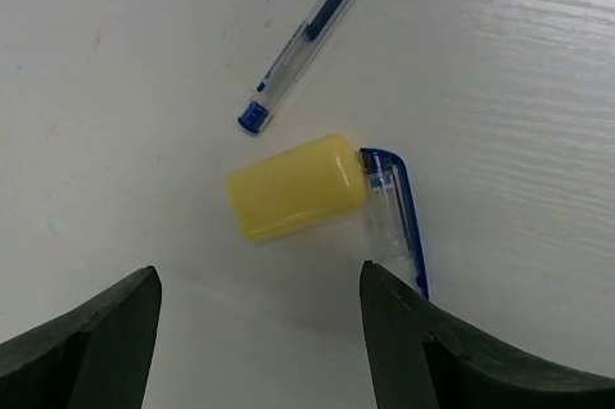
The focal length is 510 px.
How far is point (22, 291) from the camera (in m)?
0.21
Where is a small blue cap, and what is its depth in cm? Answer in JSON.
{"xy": [256, 114], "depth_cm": 16.2}
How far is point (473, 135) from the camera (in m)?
0.14
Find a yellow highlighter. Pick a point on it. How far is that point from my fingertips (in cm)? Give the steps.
Where the fingertips would meet: pixel (259, 277), depth: about 14.9 cm
Yellow highlighter: pixel (321, 181), depth: about 14.6 cm
Ahead = object depth - fingertip depth = 14.6 - 14.9 = -0.3 cm
Right of the fingertips: about 1.8 cm
Down from the fingertips: about -2.8 cm
Total distance = sqrt(ahead^2 + right^2 + down^2) = sqrt((-0.3)^2 + 1.8^2 + (-2.8)^2) = 3.3 cm
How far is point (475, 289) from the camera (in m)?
0.15
